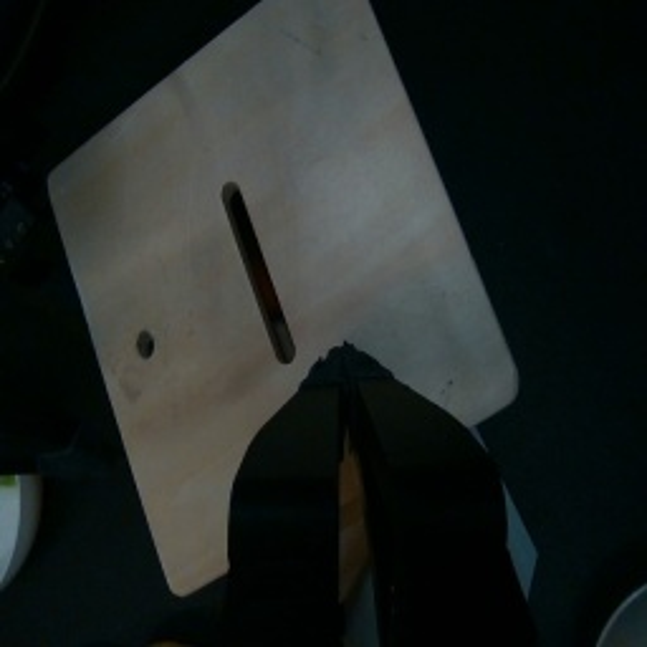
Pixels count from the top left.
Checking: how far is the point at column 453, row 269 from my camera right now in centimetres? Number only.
14.0
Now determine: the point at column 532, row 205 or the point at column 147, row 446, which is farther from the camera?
point at column 532, row 205
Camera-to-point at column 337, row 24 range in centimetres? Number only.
15.0
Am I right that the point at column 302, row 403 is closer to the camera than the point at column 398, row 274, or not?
yes
